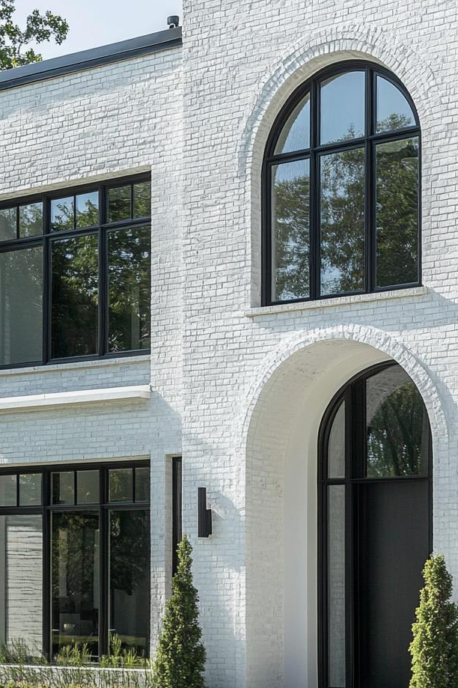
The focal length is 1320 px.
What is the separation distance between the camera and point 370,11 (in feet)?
50.0

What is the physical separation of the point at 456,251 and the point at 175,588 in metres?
5.02

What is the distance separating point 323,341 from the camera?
1509 cm

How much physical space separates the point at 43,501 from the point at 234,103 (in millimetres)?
5989

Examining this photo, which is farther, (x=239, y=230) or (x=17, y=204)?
(x=17, y=204)

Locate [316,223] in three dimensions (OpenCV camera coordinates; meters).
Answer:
(1.03, -1.42, 15.61)

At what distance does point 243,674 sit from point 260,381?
3.38m

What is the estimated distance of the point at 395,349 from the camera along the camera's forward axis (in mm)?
14553

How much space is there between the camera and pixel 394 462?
1611 cm

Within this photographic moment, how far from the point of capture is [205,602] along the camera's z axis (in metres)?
15.7

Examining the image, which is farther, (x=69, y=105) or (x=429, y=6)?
(x=69, y=105)

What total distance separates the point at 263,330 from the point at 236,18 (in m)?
3.95

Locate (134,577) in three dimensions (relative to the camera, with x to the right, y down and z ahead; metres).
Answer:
(-1.21, 2.98, 16.90)

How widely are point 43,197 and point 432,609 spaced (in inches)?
337

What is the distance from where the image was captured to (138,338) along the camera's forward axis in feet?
57.3

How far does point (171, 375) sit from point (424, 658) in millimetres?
5241

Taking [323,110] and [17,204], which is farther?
[17,204]

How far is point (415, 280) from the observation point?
580 inches

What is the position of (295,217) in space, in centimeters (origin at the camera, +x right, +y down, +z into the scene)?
(81, -152, 1593)

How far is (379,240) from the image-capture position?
49.5 feet

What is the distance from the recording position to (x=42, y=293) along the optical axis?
18.4 metres
